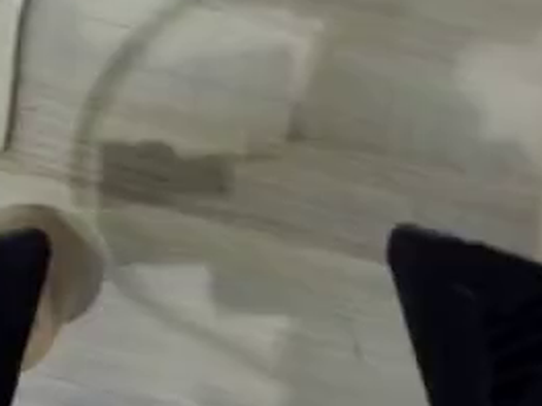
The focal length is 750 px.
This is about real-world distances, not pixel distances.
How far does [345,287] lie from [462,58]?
11.3 centimetres

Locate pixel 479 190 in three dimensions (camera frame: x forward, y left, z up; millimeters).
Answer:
(341, -91, 6)

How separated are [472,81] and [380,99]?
0.131 feet

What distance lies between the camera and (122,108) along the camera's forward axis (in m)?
0.327

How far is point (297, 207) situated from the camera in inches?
13.37

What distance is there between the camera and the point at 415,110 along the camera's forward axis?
332 mm

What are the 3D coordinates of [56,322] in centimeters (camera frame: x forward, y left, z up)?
(29.4, 8.5, -4.8)

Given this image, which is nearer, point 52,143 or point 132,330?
point 52,143

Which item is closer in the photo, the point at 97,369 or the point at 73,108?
the point at 73,108

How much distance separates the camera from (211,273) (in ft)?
1.134

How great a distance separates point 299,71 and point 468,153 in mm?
82

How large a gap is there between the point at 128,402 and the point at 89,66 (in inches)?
6.31

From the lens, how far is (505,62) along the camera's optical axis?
0.329m

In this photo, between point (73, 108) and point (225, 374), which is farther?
point (225, 374)

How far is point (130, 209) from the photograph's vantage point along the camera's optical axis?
338mm

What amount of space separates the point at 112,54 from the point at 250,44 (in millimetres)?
60

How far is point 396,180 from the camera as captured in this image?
33.8 centimetres

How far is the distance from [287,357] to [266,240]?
58 millimetres

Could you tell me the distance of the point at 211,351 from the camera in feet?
1.163

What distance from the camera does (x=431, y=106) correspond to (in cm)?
33.2

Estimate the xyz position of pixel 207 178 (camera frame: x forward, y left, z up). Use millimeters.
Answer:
(335, 29, 11)
